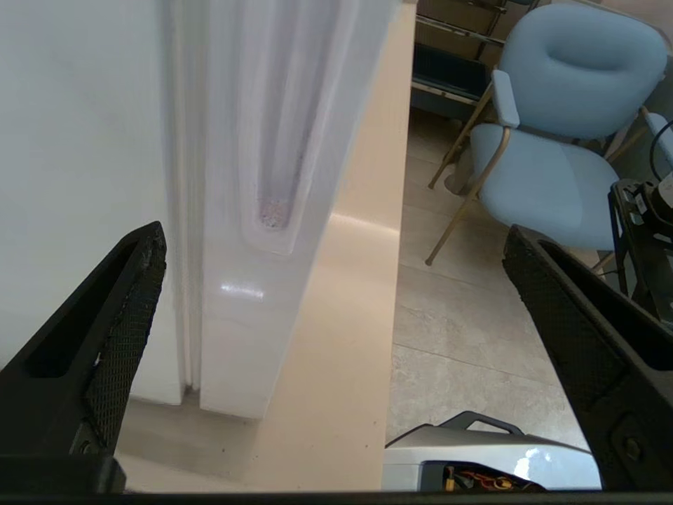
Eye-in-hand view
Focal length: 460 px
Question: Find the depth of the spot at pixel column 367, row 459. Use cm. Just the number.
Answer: 29.6

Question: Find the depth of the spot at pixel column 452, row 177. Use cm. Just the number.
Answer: 205.0

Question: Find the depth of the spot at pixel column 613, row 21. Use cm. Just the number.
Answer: 143.3

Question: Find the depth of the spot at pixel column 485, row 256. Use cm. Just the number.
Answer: 193.3

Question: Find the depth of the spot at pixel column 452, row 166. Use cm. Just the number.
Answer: 214.1

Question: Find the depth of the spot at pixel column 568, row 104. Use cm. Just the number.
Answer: 158.1

